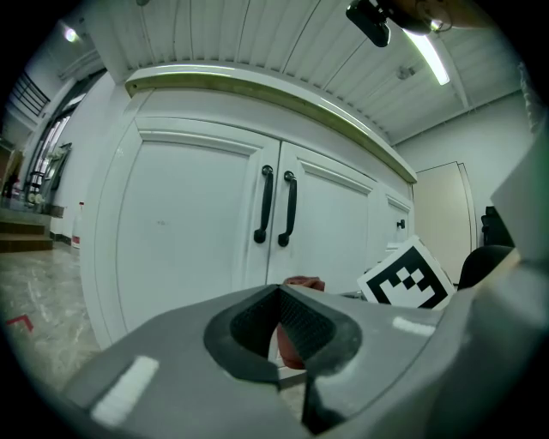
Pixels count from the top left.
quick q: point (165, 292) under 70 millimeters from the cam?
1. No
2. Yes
1. No

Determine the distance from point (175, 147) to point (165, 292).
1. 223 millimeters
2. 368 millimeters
1. 223 millimeters

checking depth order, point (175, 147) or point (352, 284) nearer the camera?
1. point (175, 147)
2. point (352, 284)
1. point (175, 147)

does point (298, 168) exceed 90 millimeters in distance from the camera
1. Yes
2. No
1. Yes

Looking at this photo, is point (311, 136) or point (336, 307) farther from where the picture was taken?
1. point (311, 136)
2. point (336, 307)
1. point (311, 136)

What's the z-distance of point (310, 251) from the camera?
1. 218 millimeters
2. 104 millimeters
1. 218 millimeters

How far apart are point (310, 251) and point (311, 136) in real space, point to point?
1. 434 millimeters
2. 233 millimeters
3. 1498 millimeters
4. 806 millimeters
2. 233 millimeters

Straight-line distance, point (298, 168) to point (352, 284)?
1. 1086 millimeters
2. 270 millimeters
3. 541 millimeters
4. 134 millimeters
2. 270 millimeters

